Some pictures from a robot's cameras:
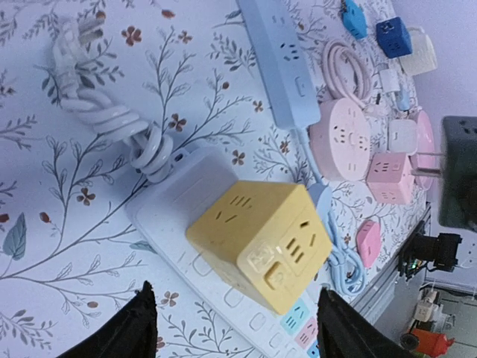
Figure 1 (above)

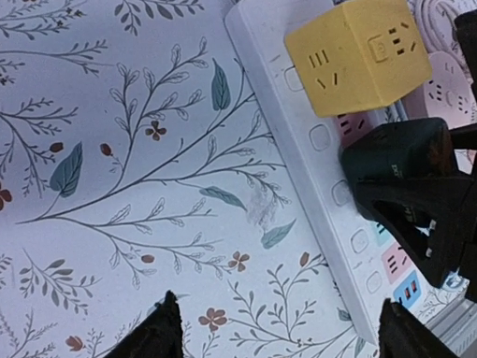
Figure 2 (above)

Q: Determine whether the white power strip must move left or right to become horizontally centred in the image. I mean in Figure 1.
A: right
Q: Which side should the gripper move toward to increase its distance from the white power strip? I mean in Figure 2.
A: left
